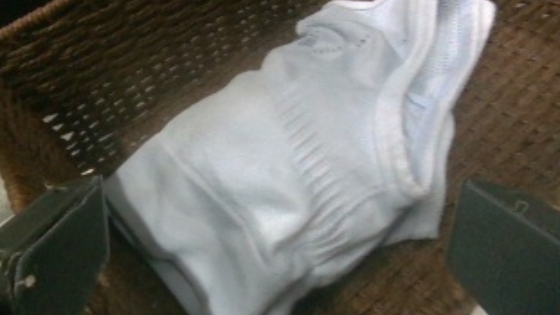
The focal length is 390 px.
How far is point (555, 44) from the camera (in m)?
0.28
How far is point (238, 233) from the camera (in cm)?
20.3
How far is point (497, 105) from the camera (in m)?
0.27
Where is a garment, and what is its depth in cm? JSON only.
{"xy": [307, 164], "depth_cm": 20.0}
